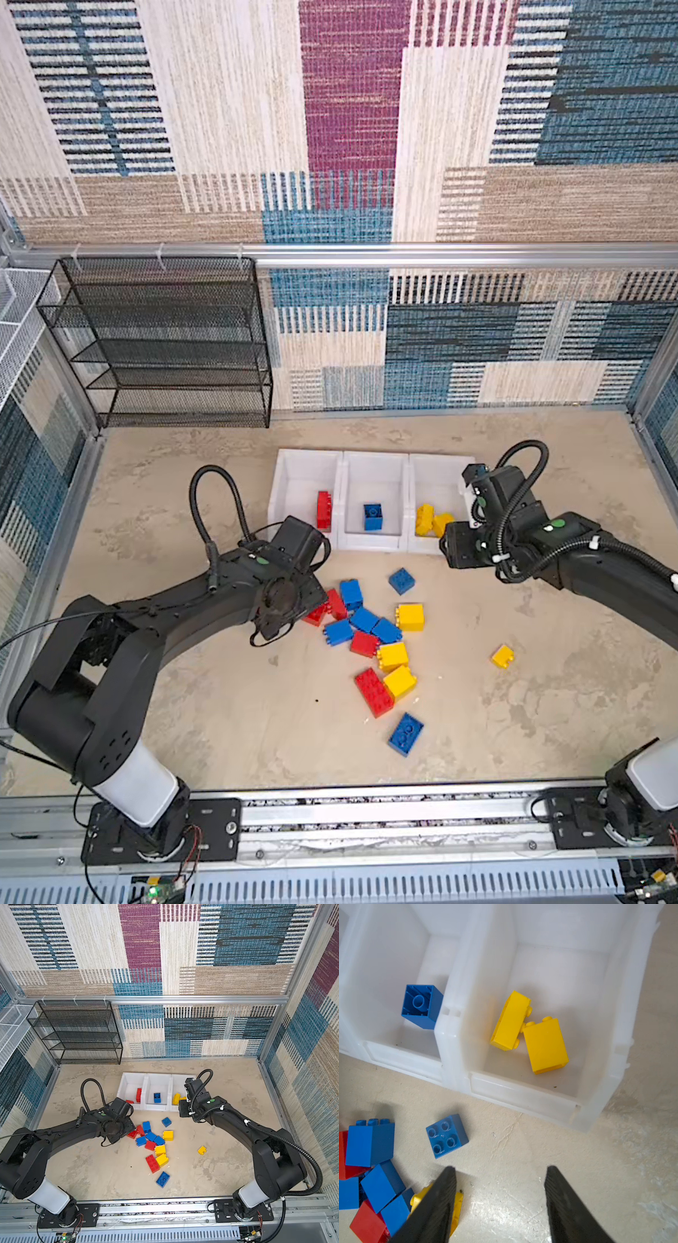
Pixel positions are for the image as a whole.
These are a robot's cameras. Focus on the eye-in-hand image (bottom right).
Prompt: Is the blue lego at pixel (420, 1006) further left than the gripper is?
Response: Yes.

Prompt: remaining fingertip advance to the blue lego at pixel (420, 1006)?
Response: The blue lego at pixel (420, 1006): 14.0 centimeters.

